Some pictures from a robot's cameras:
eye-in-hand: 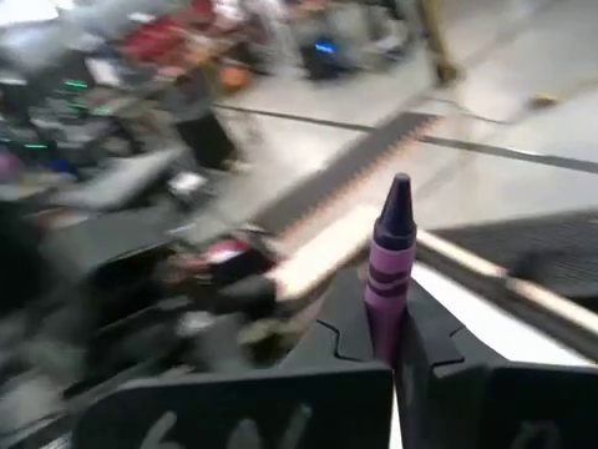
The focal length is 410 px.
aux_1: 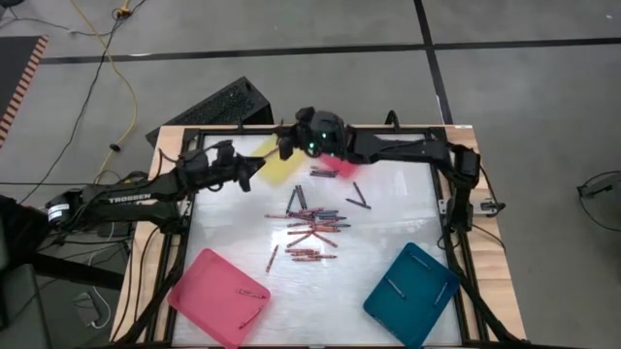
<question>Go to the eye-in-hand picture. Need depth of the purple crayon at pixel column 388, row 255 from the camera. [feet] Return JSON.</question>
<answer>{"estimate_ft": 0.3}</answer>
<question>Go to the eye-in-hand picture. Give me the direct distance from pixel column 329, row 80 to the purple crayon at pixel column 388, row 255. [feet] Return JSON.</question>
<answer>{"estimate_ft": 15.1}</answer>
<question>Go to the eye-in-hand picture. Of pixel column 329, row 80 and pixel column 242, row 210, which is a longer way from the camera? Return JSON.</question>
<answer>{"estimate": "pixel column 329, row 80"}</answer>
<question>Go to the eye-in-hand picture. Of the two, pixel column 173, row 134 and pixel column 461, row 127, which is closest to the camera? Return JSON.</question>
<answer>{"estimate": "pixel column 461, row 127"}</answer>
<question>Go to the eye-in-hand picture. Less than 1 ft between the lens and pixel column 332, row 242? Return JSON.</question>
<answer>{"estimate": false}</answer>
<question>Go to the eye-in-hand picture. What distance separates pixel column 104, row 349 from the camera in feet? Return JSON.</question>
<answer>{"estimate_ft": 0.8}</answer>
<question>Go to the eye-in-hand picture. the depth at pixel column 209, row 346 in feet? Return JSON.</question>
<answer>{"estimate_ft": 0.8}</answer>
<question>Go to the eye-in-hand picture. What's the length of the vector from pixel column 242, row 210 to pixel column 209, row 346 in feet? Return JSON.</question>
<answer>{"estimate_ft": 8.5}</answer>
